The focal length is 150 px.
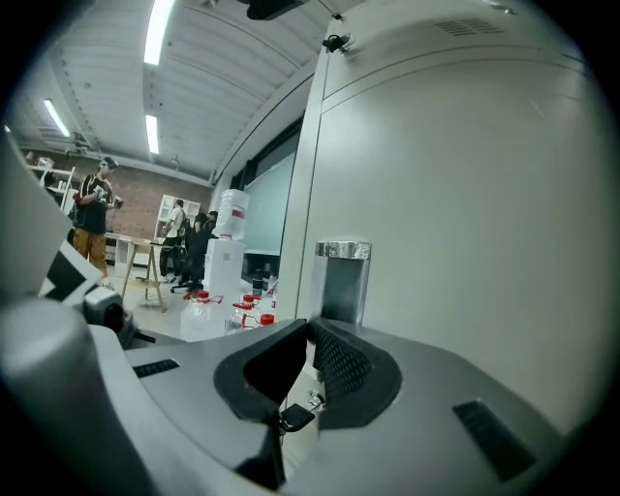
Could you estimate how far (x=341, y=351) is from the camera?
0.072 meters

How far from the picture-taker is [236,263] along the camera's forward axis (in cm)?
120.8

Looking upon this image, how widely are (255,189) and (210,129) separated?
1529 millimetres

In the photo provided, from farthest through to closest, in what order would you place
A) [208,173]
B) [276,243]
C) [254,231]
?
[208,173], [254,231], [276,243]

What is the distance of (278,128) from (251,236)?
165.0 centimetres

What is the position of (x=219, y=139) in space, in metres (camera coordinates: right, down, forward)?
(-1.761, -2.092, 2.194)

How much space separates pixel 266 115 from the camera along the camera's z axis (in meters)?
1.557

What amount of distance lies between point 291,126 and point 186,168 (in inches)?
130.04

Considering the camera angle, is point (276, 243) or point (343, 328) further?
point (276, 243)

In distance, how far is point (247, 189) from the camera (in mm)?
2441

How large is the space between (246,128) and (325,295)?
9.593 feet

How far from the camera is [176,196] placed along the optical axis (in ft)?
9.257

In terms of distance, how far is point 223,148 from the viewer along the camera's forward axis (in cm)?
245.3

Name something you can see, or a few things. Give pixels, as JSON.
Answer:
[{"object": "water cooler", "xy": [224, 257]}, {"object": "door", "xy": [466, 195]}, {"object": "black-headed key", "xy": [294, 418]}]

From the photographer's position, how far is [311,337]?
10.0 cm

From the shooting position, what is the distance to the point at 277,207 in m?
1.603

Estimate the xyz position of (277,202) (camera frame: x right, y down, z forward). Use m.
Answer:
(-0.375, -0.513, 1.617)

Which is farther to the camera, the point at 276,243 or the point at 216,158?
the point at 216,158
